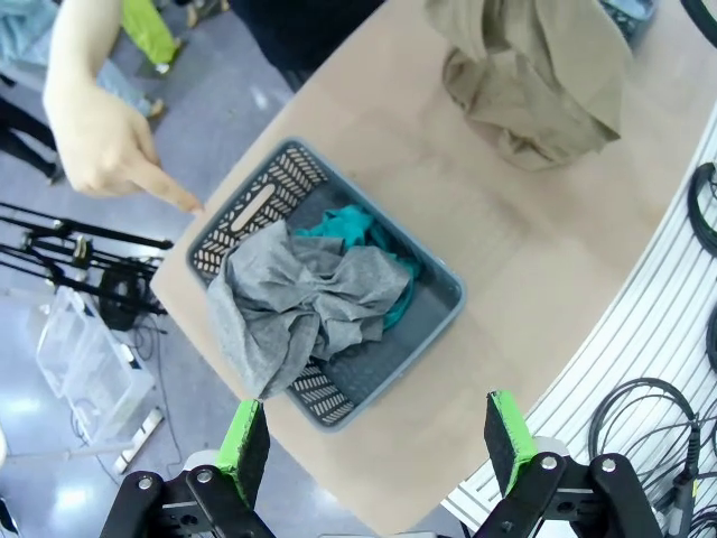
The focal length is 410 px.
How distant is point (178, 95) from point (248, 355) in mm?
2039

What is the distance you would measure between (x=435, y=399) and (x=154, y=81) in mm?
2400

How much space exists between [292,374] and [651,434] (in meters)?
0.596

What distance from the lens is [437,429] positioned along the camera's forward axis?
0.506 metres

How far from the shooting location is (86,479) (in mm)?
1754

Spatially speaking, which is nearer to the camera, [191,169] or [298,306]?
[298,306]

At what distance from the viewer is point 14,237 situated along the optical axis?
2208mm

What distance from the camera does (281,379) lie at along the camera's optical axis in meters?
0.433

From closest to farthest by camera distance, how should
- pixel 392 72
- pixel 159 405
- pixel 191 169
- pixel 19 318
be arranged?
pixel 392 72 → pixel 159 405 → pixel 191 169 → pixel 19 318

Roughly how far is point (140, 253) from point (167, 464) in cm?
103.2

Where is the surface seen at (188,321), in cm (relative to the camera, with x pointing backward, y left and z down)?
(-64.2, 28.6, 8.2)

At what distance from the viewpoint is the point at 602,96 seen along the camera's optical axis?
1.102ft

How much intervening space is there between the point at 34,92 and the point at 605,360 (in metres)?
4.246

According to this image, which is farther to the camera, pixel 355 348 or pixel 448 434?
pixel 355 348

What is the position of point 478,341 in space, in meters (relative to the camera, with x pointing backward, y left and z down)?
(-0.512, -0.157, 0.090)

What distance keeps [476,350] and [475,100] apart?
34.8cm

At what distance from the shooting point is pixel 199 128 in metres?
1.850

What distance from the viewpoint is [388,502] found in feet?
1.658

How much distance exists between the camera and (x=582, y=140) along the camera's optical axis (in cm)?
40.4

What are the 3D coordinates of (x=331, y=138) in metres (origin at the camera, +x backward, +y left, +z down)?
(-0.622, 0.044, -0.212)

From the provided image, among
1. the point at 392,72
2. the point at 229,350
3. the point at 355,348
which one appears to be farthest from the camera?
the point at 392,72

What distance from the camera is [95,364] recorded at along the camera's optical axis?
1.757 metres
